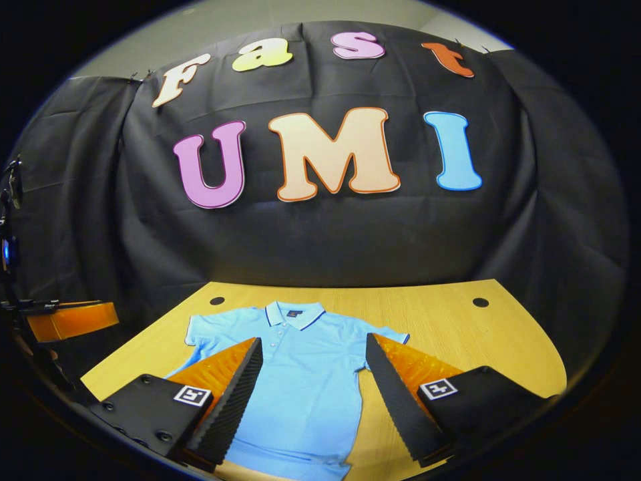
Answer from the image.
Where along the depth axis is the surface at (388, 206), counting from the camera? 60.7 cm
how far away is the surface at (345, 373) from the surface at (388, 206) 51.1 cm
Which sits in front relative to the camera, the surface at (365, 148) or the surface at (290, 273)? The surface at (365, 148)
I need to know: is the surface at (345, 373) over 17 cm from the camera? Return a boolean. True
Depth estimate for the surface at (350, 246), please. 65.1 cm
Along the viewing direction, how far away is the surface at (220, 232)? 67.3 cm
